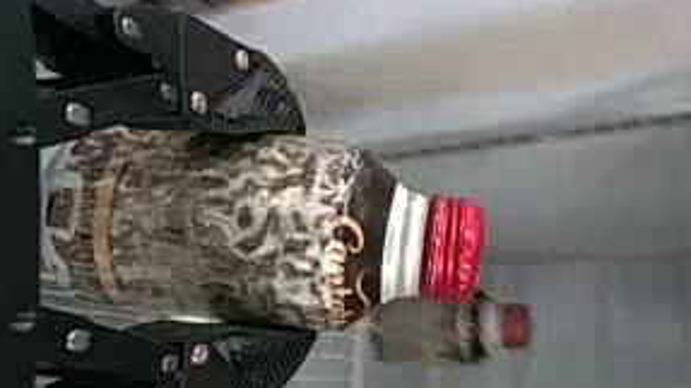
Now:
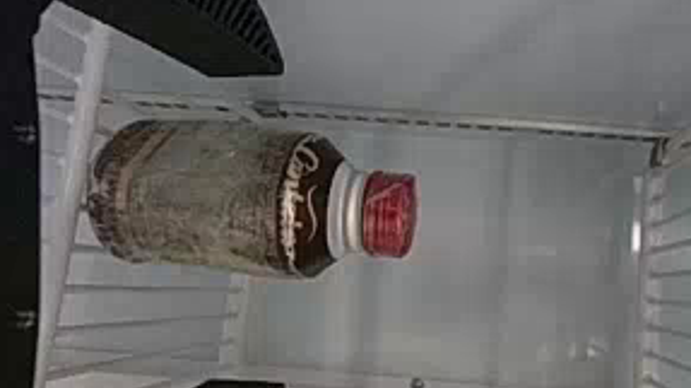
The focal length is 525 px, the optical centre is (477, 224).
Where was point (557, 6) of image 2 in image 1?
[587, 206]
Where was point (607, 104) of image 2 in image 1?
[652, 237]
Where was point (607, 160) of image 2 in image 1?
[673, 267]
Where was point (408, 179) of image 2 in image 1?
[522, 306]
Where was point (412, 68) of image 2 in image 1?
[523, 237]
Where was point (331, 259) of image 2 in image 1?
[486, 355]
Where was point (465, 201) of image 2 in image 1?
[575, 308]
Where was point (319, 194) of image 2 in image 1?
[476, 320]
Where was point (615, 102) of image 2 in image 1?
[656, 235]
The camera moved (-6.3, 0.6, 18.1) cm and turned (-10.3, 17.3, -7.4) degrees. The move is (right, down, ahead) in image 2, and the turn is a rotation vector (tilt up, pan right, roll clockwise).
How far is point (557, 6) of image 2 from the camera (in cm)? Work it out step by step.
Match in image 1: (587, 206)
Lens distortion: small
Corrected for the turn = (587, 206) rotated by (10.3, -17.3, 7.4) degrees = (435, 115)
Disparity in x = 435 - 557 = -122 px
Pixels from centre = 435 - 477 = -42 px
Depth = (focal length · move right - pixels from centre · move ahead) / disparity = (525 · (-6.3) - (-42) · 18.1) / (-122) = (-3307.5 - (-760.2)) / (-122) = -2547.3 / (-122) = 20.9 cm
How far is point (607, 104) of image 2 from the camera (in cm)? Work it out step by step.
Match in image 1: (652, 237)
Lens distortion: small
Corrected for the turn = (652, 237) rotated by (10.3, -17.3, 7.4) degrees = (491, 155)
Disparity in x = 491 - 607 = -116 px
Pixels from centre = 491 - 477 = 14 px
Depth = (focal length · move right - pixels from centre · move ahead) / disparity = (525 · (-6.3) - 14 · 18.1) / (-116) = (-3307.5 - 253.4) / (-116) = -3560.9 / (-116) = 30.7 cm
